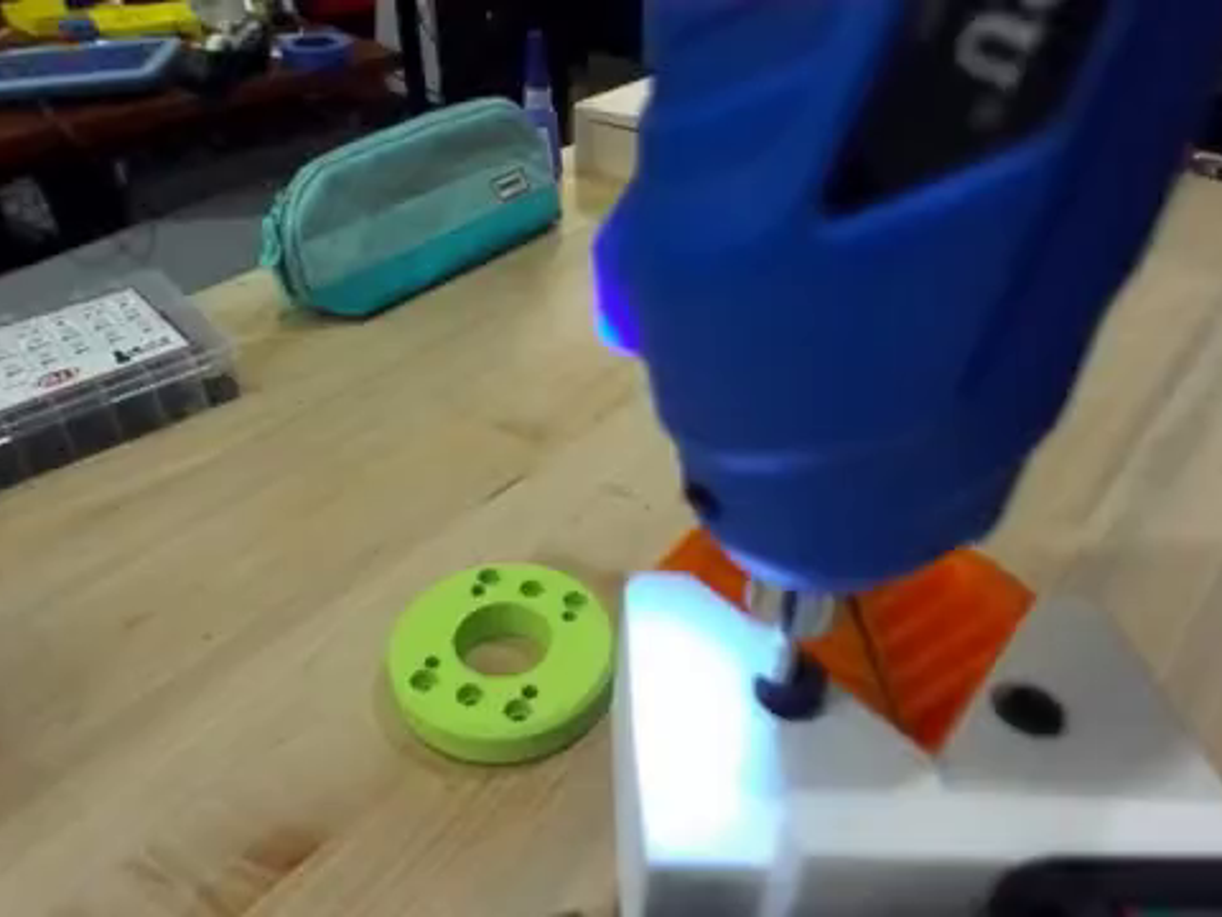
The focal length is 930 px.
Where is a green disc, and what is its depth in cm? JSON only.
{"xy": [490, 717], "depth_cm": 33.3}
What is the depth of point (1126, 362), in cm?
55.2
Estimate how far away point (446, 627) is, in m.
0.367
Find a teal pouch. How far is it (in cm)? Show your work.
Location: (426, 194)
Edge pixels: (371, 137), (440, 279)
Size in pixels = √((440 − 371)² + (279 − 137)²) = 158 px
Physical size ≈ 10.0 cm
Depth = focal length × physical size / size in pixels = 930 × 10.0 / 158 = 58.9 cm
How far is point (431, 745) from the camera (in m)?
0.340
